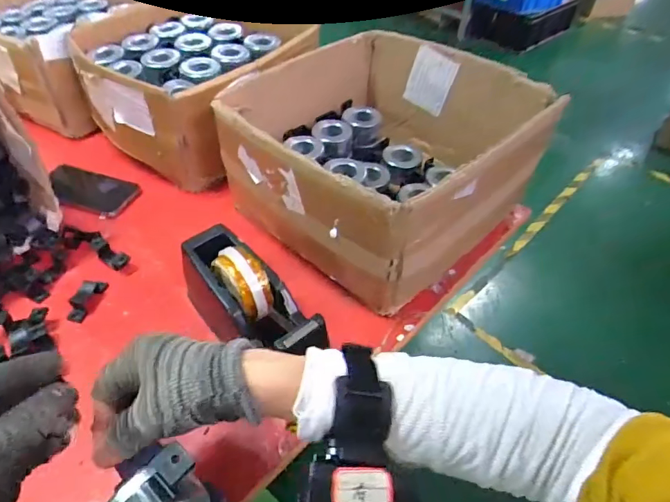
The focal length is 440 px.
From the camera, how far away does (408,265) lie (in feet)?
1.550

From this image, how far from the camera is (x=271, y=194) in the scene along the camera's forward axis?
20.80 inches

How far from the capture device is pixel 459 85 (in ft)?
2.099

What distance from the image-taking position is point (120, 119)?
2.149 feet

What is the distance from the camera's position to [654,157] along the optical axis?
6.234 feet

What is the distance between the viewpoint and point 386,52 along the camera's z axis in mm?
682

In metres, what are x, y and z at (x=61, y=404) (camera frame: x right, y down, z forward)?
(-0.166, 0.093, 0.255)

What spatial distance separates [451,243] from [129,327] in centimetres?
39.8

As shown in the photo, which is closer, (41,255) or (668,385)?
(41,255)

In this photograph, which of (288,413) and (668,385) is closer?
(288,413)

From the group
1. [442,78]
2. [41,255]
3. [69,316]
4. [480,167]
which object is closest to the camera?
[480,167]

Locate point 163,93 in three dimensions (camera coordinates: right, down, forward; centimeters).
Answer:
(-23.3, -21.3, 57.9)

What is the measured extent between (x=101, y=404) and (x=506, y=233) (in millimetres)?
536

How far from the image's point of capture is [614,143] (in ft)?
6.994

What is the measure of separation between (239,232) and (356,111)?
0.267 m

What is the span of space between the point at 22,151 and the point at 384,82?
0.528m

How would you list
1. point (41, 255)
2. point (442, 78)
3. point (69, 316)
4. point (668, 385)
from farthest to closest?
point (668, 385) > point (442, 78) > point (41, 255) > point (69, 316)

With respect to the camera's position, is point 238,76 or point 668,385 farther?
point 668,385

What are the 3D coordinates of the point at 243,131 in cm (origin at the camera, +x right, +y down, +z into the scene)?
(-10.6, -13.8, 50.1)

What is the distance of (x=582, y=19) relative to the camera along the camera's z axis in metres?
2.266

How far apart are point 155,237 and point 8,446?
424 mm

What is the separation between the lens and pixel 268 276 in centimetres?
46.4

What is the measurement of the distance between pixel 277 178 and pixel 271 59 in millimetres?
252
